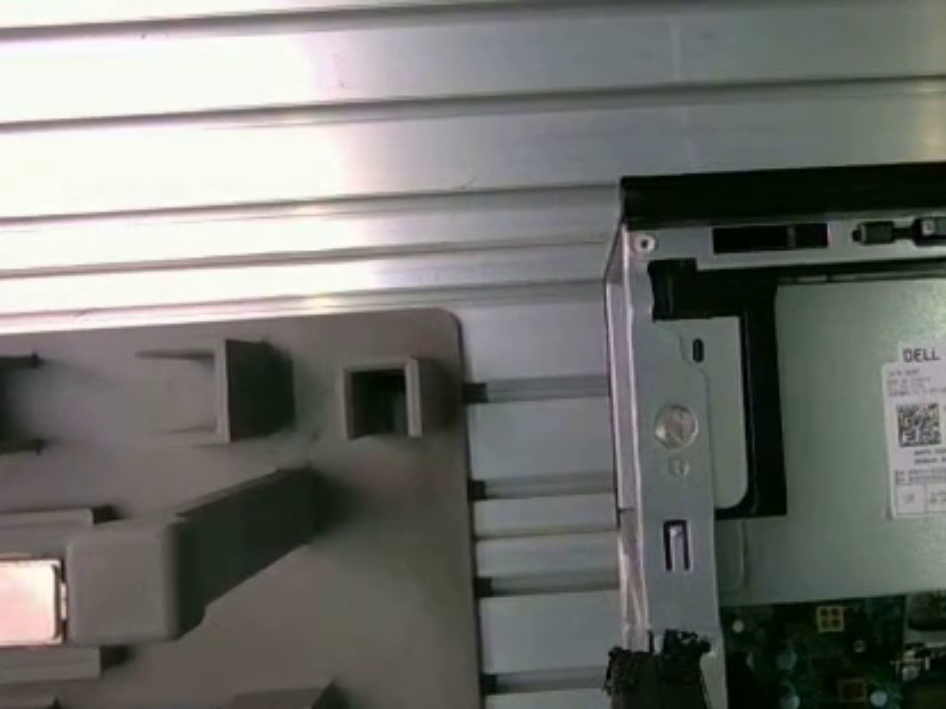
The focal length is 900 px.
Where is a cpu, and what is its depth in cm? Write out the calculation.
Location: (19, 605)
Edges: (21, 557), (21, 646)
Apparent size = 646 - 557 = 89 px
Real size: about 3.4 cm
Distance from the camera = focal length * real size / apparent size = 900 * 3.4 / 89 = 34.4 cm
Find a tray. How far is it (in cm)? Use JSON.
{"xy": [219, 555], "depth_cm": 26.5}
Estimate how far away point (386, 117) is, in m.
0.376
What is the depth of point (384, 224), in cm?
37.5
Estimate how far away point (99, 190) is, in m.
0.372
